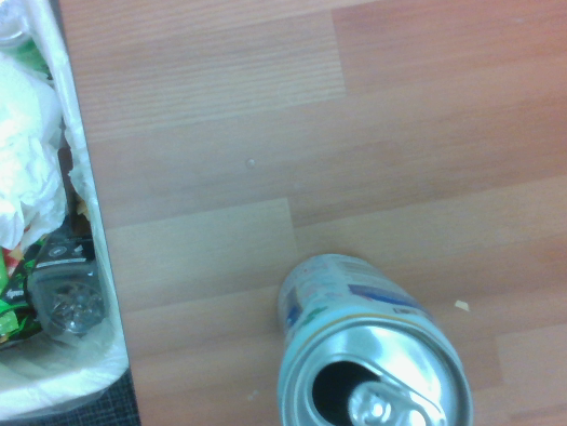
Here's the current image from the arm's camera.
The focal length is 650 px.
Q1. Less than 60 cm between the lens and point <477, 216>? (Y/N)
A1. Y

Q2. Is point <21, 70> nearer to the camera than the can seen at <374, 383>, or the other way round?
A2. can seen at <374, 383>

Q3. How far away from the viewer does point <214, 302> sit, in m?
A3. 0.332

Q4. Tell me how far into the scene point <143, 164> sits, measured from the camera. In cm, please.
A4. 33.1

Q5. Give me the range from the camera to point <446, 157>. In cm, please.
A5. 33.5

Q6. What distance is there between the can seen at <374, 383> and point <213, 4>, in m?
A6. 0.219

